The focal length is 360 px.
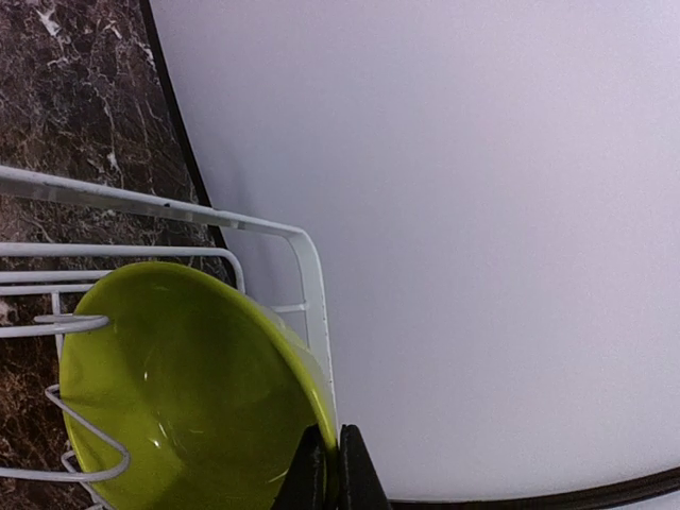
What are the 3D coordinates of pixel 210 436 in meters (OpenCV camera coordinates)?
(-0.050, 0.076, 0.136)

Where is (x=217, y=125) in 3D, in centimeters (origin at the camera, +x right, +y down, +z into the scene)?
(-9.0, -10.4, 27.0)

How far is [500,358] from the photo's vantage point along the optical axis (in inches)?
11.79

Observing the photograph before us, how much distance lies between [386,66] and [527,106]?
0.10m

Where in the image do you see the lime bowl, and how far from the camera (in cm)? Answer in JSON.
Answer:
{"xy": [182, 384], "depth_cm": 13.7}

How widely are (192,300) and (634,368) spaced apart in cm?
39.3

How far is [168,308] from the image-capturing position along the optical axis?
12.5 centimetres

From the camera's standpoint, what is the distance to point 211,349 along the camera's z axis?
13.2cm

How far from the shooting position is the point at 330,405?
3.48 inches

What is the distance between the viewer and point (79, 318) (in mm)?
109

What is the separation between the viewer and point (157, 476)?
122 mm

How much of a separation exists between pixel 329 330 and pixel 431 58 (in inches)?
9.57

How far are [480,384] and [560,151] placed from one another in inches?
8.82

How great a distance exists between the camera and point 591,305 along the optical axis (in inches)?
9.94

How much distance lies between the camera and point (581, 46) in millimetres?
175

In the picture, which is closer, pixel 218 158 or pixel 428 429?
pixel 218 158

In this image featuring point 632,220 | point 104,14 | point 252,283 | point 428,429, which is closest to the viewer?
point 104,14

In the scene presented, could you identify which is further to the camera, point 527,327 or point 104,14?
point 527,327
